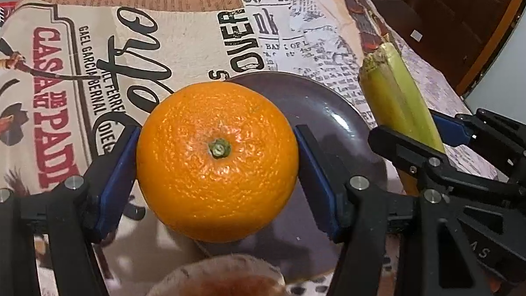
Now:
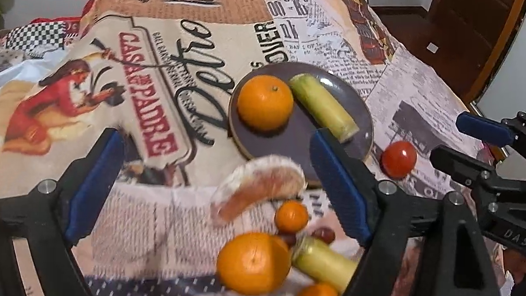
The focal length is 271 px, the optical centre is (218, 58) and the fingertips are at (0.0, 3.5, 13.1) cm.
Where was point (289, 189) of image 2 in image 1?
out of view
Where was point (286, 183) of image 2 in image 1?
[257, 294]
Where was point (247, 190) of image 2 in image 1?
out of view
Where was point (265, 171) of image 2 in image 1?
[221, 282]
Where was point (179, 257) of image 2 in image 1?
out of view
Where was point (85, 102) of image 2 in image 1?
out of view
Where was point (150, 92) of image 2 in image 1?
[60, 121]
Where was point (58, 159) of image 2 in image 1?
out of view
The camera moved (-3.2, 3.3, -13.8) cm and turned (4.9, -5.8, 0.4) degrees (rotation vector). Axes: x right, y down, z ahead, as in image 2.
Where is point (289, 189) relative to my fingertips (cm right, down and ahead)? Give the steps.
In image 1: out of view, so can't triangulate
Estimated depth: about 24.0 cm
Right of the camera: about 7.0 cm
Down from the camera: about 13.0 cm
Offset = (right, down, depth) - fingertips = (7.0, 13.0, 24.0) - (0.0, 3.5, 13.1) = (7.0, 9.5, 10.9) cm
If I closed now, would that point be between the fingertips? no
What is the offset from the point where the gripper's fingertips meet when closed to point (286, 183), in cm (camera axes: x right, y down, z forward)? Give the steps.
In image 1: (257, 294)
Lens distortion: too large to triangulate
Estimated depth: about 24.2 cm
Right of the camera: about 6.8 cm
Down from the camera: about 12.4 cm
Offset = (right, down, depth) - fingertips = (6.8, 12.4, 24.2) - (0.0, 3.5, 13.1) = (6.8, 8.9, 11.1) cm
If I closed now, would that point be between the fingertips? no
